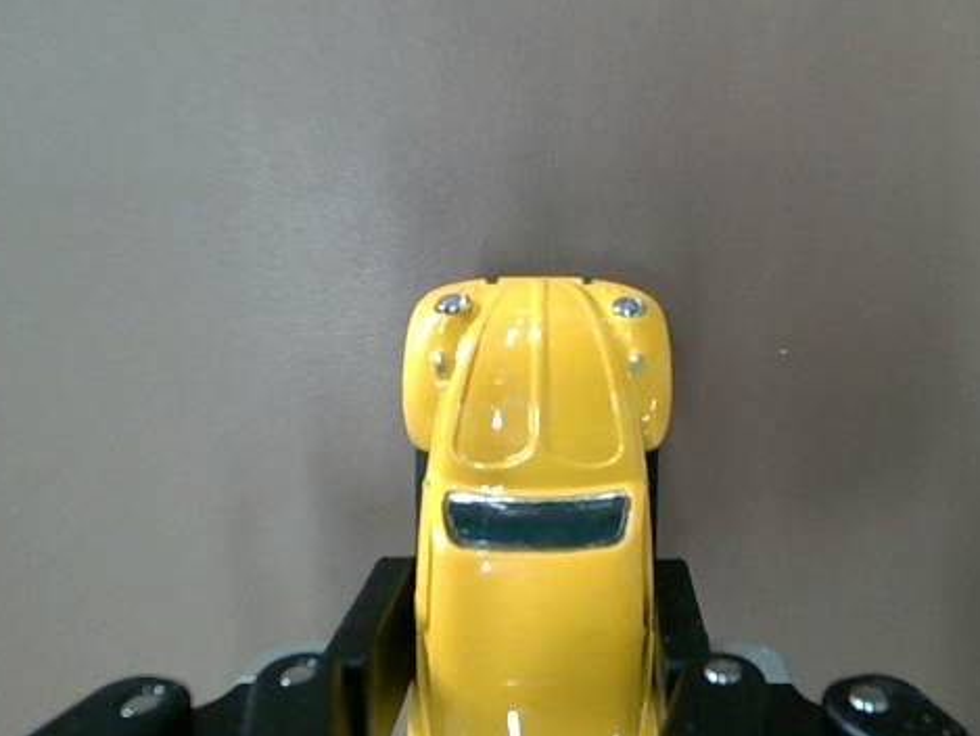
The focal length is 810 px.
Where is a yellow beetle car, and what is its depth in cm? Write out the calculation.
Position in the image: (535, 377)
Edges: (418, 532), (650, 532)
Span in the image = 650 - 418 = 232 px
Physical span ~ 3.6 cm
Distance from the camera = focal length * physical span / span in the image = 810 * 3.6 / 232 = 12.6 cm
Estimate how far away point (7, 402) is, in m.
0.182
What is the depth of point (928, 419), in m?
0.197
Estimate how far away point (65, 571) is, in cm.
18.4
